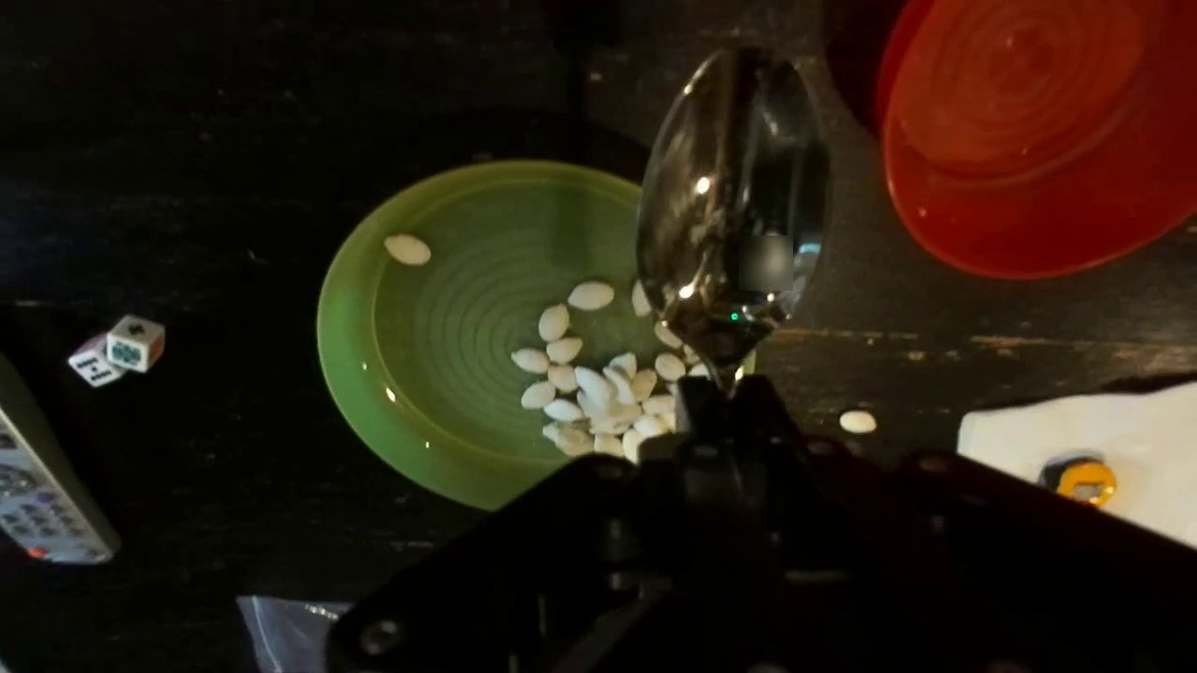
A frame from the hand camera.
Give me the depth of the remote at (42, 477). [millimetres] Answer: 343 mm.
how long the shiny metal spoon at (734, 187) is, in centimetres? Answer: 7.2 cm.
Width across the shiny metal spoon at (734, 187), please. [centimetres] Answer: 4.1 cm.
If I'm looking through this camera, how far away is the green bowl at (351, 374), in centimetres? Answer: 30.3 cm.
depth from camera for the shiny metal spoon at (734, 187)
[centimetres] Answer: 14.6 cm.
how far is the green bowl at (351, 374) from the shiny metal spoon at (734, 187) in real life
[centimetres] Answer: 21.5 cm.
